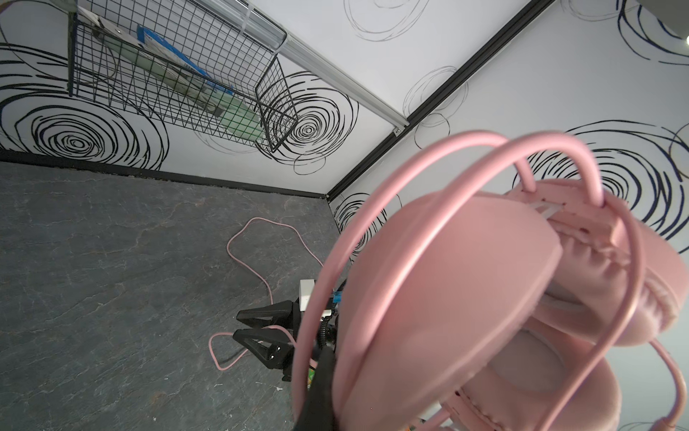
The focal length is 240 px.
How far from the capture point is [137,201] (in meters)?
0.53

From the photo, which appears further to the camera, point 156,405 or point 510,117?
point 510,117

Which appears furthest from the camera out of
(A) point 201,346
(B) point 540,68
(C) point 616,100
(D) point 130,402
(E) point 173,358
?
(B) point 540,68

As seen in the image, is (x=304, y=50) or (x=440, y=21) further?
(x=440, y=21)

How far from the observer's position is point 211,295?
541mm

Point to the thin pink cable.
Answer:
[258, 218]

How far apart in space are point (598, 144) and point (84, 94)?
1.06 meters

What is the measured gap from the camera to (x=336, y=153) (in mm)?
857

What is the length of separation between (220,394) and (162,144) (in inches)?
20.88

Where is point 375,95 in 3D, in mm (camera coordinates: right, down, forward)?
(95, -328, 682)

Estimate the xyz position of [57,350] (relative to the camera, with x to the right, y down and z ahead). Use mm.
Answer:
(-429, 184, 361)

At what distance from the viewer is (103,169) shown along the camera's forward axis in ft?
1.73

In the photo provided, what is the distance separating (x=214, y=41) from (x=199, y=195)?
0.36m

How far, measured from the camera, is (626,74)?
0.53 meters

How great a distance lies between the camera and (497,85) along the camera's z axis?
26.88 inches

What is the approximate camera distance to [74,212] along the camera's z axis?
0.45m

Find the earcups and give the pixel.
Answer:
(447, 279)

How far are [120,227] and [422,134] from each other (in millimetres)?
851

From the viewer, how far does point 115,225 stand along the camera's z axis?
1.584 feet
